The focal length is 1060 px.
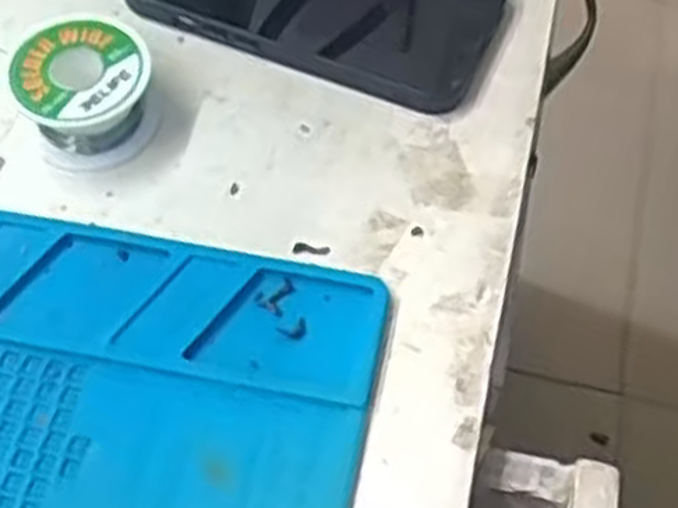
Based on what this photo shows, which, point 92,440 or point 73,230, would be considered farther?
point 73,230

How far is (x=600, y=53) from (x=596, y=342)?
445 millimetres

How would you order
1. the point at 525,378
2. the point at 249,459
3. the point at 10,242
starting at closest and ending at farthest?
the point at 249,459
the point at 10,242
the point at 525,378

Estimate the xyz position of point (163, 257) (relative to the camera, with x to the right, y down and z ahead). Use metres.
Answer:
(-0.063, 0.001, 0.382)

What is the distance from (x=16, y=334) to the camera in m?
0.365

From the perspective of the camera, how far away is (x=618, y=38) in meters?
1.429

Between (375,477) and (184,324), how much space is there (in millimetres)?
84

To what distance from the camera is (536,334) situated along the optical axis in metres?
1.166

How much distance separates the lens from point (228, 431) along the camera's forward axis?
1.142 ft

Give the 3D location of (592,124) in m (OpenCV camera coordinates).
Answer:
(0.330, -0.168, 1.392)

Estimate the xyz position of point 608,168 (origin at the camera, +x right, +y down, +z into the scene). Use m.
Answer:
(0.349, -0.111, 1.380)

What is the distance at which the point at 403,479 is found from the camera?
1.122ft

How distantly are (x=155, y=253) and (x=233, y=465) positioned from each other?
86mm

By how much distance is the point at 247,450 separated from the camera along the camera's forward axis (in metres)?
0.344

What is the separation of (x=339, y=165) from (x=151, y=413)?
12.0 centimetres

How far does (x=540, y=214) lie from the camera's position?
4.447 ft

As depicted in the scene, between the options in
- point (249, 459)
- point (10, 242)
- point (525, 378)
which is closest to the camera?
point (249, 459)

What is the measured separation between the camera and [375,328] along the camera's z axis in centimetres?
36.5

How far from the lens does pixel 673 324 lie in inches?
52.32

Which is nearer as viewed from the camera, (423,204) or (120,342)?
(120,342)

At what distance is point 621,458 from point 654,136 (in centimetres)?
47.5

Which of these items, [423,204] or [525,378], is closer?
[423,204]

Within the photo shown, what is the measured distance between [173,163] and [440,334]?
0.406ft
